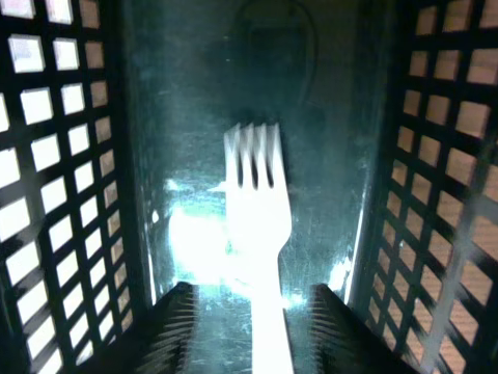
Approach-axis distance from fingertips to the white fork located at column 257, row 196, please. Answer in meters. 0.059 meters
